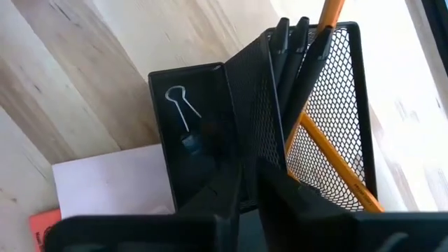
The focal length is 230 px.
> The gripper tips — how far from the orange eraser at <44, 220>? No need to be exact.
My estimate: 15 centimeters.
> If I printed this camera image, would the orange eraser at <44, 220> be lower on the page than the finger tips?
Yes.
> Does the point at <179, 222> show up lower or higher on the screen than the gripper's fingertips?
In the frame, the point at <179, 222> appears lower than the gripper's fingertips.
